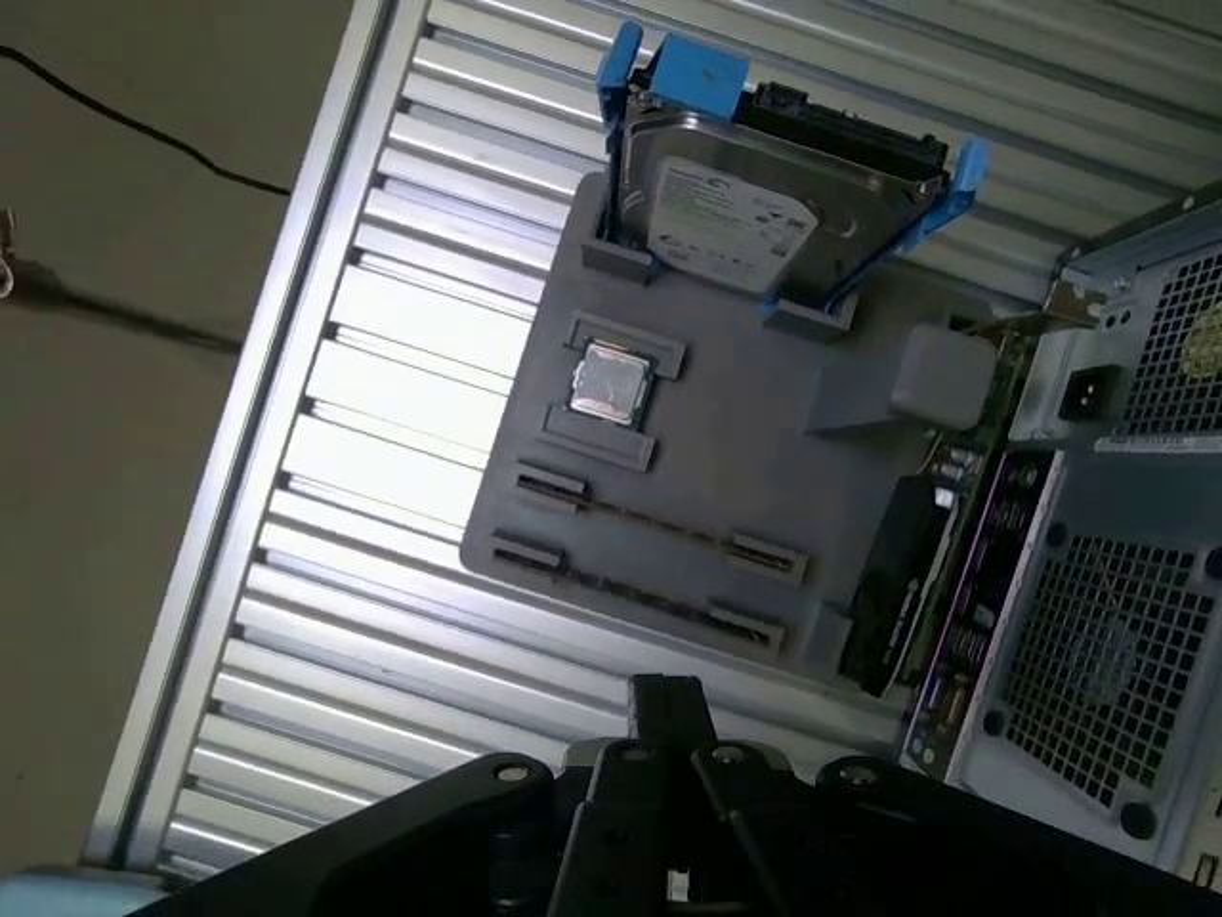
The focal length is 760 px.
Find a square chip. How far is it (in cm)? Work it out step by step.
Pixel: (613, 377)
Edges: (574, 372), (645, 394)
Size in pixels = √((645 - 574)² + (394 - 372)²) = 74 px
Physical size ≈ 3.5 cm
Distance = focal length × physical size / size in pixels = 760 × 3.5 / 74 = 35.9 cm
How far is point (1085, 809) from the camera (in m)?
0.248
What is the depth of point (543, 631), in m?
0.377
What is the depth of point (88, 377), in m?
1.073
